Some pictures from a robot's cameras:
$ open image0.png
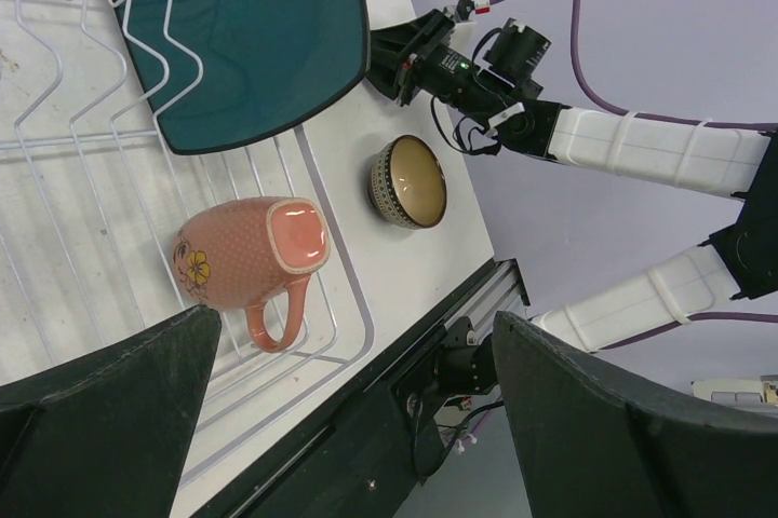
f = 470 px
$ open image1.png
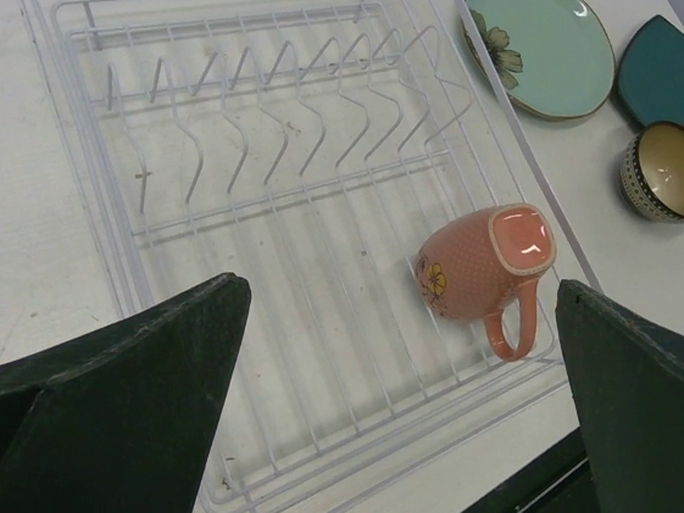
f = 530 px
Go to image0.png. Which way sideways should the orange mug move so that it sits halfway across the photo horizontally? Right.
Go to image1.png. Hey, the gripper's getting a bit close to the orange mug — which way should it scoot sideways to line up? Right.
